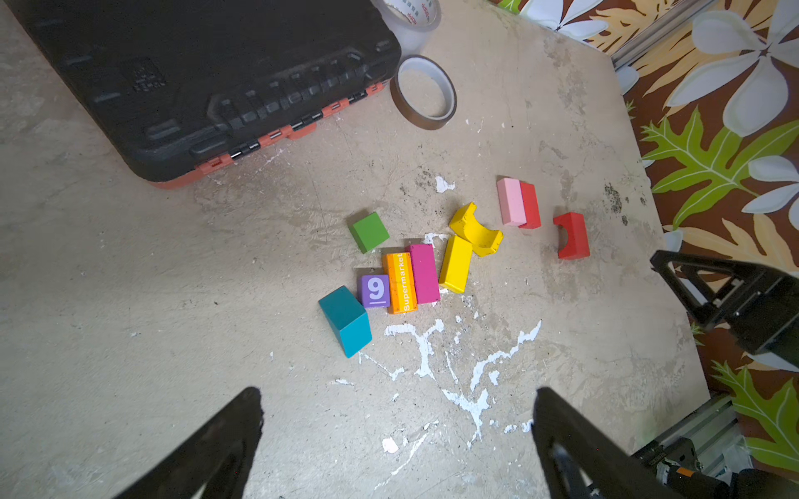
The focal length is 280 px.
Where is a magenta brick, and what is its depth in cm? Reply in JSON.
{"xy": [423, 258], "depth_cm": 30.8}
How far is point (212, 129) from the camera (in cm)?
20.5
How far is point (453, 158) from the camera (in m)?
0.377
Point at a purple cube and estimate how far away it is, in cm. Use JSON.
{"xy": [373, 290], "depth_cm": 27.5}
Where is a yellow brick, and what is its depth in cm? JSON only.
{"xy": [398, 269], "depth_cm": 29.3}
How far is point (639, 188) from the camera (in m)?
0.582
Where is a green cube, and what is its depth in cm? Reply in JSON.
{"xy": [370, 233], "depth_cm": 28.8}
